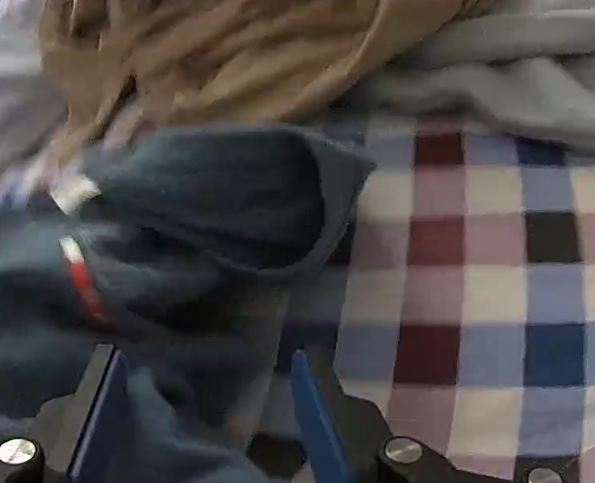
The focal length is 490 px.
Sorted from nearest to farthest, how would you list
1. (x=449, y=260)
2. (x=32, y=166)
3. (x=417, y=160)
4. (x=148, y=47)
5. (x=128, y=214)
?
(x=128, y=214)
(x=449, y=260)
(x=417, y=160)
(x=148, y=47)
(x=32, y=166)

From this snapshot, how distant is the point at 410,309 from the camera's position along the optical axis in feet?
0.621

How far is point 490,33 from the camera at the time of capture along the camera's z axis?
0.233m

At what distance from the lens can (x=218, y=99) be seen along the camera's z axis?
0.866ft

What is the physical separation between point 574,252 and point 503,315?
0.040 m

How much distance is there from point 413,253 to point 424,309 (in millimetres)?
26

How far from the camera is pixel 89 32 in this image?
1.164ft

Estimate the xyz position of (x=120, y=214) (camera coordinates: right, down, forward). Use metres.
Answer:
(-0.063, -0.010, 0.168)

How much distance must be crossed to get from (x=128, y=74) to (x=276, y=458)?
302 millimetres

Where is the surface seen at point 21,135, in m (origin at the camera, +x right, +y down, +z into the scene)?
(-0.252, -0.100, 0.395)

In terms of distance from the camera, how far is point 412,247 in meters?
0.202

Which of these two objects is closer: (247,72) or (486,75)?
(486,75)

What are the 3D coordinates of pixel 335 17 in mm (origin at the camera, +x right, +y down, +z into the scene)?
(24, -121, 247)

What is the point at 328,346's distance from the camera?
0.638 ft

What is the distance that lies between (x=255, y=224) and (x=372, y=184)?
7.5 cm

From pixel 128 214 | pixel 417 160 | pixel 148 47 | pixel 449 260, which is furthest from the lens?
pixel 148 47

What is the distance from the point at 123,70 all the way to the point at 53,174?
0.101m

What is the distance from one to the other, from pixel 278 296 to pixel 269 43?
14.5 cm

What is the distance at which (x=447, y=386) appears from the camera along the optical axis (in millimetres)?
169

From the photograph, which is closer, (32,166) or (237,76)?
(237,76)

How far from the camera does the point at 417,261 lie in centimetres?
19.9

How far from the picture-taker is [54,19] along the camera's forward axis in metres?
0.361

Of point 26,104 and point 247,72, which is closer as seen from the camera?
point 247,72
